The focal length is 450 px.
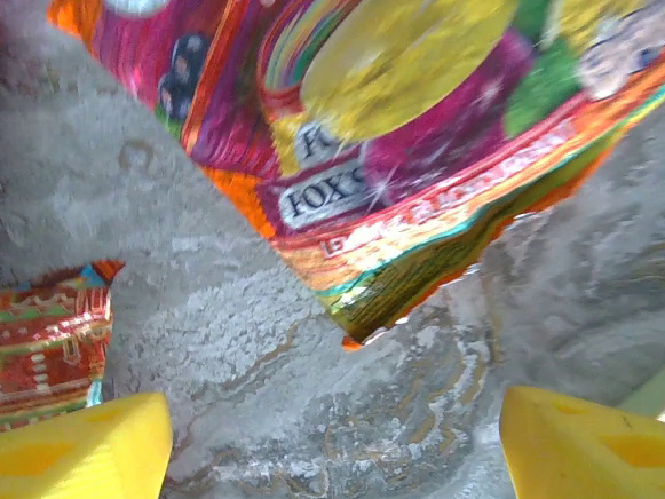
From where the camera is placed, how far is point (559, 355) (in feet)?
0.471

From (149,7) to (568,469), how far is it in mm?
142

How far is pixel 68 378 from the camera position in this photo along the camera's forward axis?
0.142 meters

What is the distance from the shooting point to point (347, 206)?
0.381 ft

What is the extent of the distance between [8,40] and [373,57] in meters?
0.142

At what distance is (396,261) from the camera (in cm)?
12.4

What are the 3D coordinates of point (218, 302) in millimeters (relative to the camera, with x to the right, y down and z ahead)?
(-42, 19, 164)

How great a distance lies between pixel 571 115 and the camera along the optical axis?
10.4 cm

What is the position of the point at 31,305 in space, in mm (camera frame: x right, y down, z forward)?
(-98, 18, 144)

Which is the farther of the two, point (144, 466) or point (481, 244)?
point (481, 244)

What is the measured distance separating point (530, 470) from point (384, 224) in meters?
0.063

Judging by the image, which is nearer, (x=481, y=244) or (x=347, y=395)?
(x=481, y=244)

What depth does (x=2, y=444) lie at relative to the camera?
70 millimetres

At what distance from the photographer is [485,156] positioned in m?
0.108

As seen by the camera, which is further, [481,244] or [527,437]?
[481,244]

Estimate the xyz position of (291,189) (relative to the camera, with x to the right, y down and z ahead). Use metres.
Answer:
(-0.011, -0.016, 0.119)

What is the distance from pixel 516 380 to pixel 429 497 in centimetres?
5.5

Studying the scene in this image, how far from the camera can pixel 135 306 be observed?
171mm

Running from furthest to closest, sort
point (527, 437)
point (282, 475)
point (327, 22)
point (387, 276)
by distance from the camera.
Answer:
1. point (282, 475)
2. point (387, 276)
3. point (327, 22)
4. point (527, 437)

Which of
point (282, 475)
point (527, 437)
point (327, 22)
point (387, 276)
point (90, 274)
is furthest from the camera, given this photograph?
point (282, 475)

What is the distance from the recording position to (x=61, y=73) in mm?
157

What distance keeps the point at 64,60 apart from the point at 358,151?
12.0 centimetres

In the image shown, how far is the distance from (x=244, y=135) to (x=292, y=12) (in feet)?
0.108
